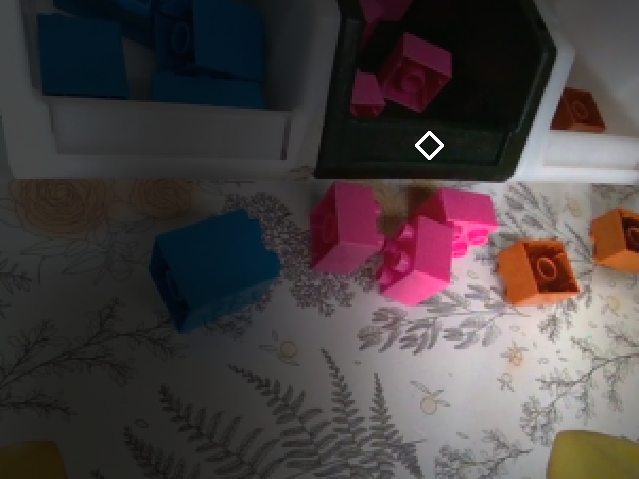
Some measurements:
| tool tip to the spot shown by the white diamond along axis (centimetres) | 17.4 |
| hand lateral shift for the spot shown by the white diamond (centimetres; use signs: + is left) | -6.2 |
